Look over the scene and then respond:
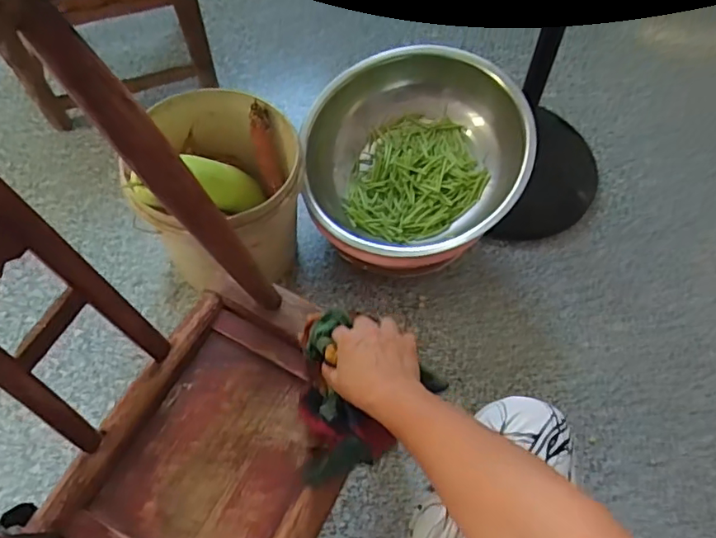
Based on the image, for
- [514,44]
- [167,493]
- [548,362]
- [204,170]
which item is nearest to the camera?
[167,493]

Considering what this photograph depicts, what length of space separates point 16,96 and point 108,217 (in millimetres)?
417

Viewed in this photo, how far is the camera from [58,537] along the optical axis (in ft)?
1.690

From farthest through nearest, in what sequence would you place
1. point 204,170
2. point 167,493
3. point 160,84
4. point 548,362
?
1. point 160,84
2. point 548,362
3. point 204,170
4. point 167,493

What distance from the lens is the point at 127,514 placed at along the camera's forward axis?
21.32 inches

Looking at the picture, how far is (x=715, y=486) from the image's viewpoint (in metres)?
0.873

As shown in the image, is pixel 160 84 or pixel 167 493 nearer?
pixel 167 493

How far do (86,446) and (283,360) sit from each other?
0.692 ft

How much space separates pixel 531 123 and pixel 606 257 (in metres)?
0.359

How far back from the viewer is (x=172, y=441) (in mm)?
578

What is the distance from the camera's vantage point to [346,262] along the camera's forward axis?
1.018 meters

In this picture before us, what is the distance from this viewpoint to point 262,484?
1.839ft

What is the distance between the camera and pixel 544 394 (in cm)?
93.1

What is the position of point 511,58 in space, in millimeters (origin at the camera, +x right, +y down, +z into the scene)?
(364, -499, 1321)

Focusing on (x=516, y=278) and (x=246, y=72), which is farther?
(x=246, y=72)

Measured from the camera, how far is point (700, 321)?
0.995m

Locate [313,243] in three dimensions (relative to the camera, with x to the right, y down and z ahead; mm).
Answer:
(-84, -48, 1056)

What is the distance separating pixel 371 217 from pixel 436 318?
0.214 metres

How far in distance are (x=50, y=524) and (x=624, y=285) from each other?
0.956m

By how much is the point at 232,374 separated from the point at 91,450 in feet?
0.507

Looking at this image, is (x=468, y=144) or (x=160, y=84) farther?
(x=160, y=84)

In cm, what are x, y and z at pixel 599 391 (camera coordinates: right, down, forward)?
(40.7, 20.6, 93.7)

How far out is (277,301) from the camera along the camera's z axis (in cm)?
62.9
